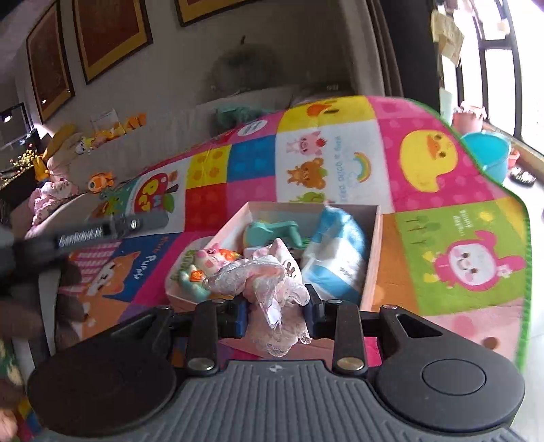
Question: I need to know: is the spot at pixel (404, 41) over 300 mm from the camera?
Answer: yes

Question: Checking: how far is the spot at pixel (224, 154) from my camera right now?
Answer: Seen from the camera, the spot at pixel (224, 154) lies at a depth of 501 mm.

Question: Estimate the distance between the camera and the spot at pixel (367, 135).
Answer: The spot at pixel (367, 135) has a depth from the camera of 415 mm.

